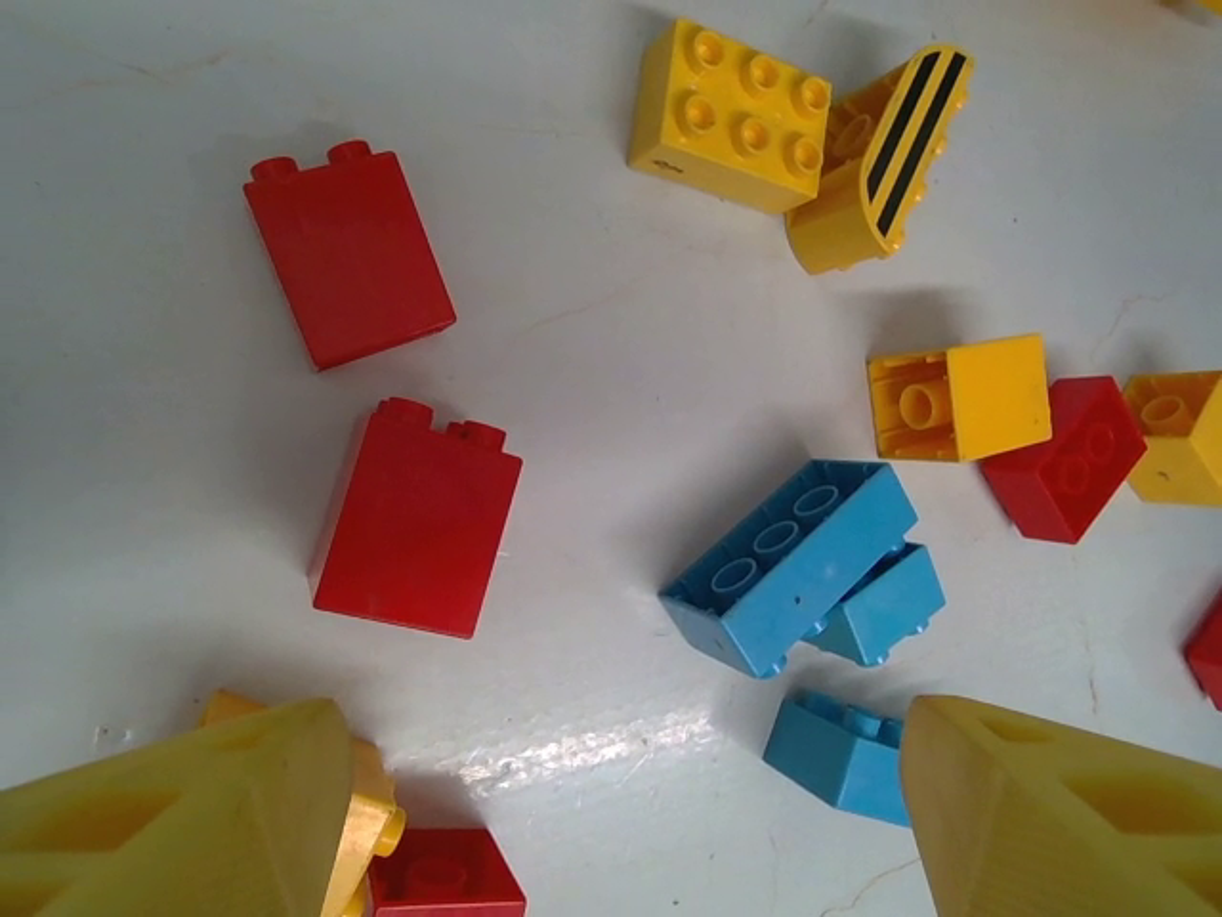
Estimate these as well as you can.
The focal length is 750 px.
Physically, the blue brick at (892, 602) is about 35 millimeters in length.
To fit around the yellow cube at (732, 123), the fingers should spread 49 millimeters.
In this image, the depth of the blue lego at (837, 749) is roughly 197 millimeters.
